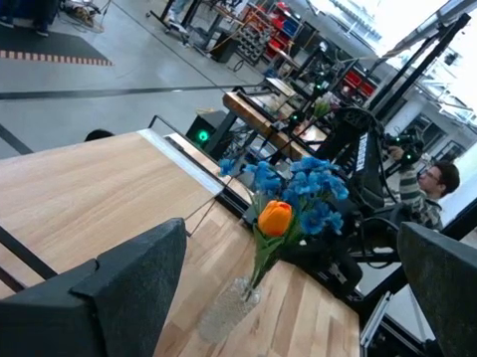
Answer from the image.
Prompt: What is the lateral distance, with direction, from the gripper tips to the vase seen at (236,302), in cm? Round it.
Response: left 6 centimetres

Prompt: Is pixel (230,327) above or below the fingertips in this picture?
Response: below

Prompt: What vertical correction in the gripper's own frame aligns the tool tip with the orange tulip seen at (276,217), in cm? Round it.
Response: down 11 centimetres

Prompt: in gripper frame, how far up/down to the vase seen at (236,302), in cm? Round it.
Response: down 30 centimetres

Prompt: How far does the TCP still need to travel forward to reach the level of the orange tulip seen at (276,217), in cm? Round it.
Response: 24 centimetres

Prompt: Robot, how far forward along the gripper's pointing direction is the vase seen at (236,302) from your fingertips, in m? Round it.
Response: 0.32 metres

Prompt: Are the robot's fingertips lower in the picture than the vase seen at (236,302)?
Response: no

